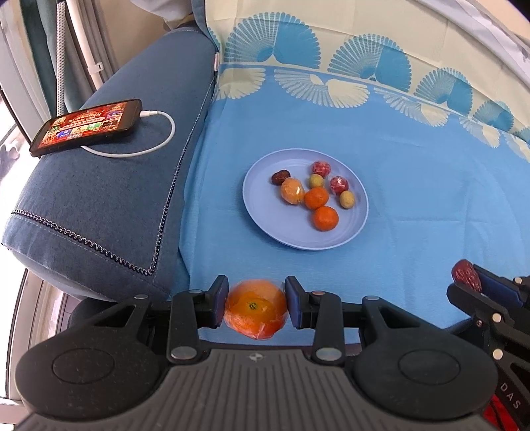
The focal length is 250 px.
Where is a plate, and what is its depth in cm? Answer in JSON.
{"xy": [286, 222], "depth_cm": 36.4}
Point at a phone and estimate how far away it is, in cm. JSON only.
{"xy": [89, 126], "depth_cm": 23.6}
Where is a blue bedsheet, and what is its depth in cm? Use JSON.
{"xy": [448, 198], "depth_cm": 40.2}
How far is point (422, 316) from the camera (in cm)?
28.2
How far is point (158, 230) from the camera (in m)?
0.293
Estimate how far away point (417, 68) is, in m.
0.531
